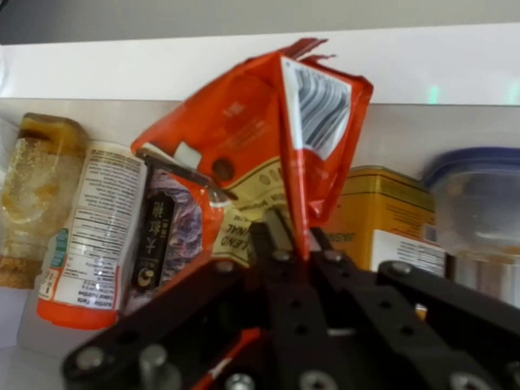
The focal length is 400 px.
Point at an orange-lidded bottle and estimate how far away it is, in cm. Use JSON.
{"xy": [94, 233], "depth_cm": 29.6}
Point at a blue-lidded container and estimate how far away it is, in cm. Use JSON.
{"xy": [495, 206], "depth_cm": 21.6}
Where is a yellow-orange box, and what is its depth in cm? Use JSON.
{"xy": [383, 210], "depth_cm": 25.6}
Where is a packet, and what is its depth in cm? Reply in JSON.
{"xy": [229, 124], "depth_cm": 15.2}
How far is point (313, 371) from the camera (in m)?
0.074
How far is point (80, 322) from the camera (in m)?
0.286
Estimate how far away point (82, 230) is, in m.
0.294
